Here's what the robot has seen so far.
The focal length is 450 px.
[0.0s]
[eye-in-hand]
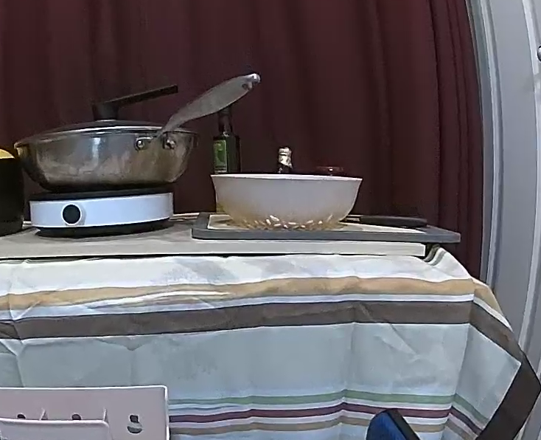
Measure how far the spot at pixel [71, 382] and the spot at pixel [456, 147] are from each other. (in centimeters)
Around 87.9 centimeters

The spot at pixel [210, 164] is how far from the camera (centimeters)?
Around 102.5 centimeters

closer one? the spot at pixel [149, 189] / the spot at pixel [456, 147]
The spot at pixel [149, 189]

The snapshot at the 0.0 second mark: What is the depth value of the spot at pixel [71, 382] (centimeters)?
Around 52.2 centimeters

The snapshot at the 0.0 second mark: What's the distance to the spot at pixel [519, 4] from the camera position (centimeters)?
Around 85.5 centimeters

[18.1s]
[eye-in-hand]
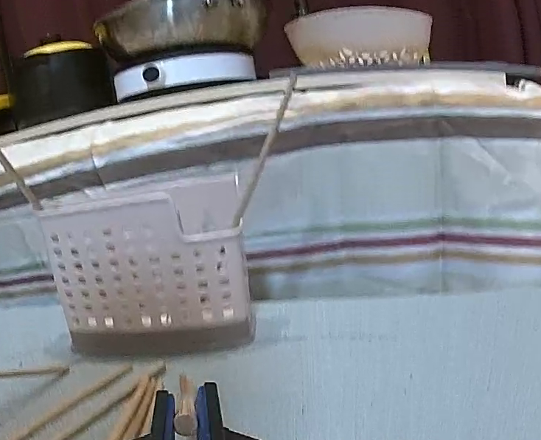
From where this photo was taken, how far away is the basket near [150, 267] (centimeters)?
Around 37.6 centimeters

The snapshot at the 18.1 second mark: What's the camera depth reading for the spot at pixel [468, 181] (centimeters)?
Around 51.5 centimeters

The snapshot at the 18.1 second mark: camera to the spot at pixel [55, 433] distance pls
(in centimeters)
Around 27.1 centimeters

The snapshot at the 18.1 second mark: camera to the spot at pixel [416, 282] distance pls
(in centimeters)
Around 55.1 centimeters

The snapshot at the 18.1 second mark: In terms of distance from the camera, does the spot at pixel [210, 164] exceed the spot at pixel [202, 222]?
Yes

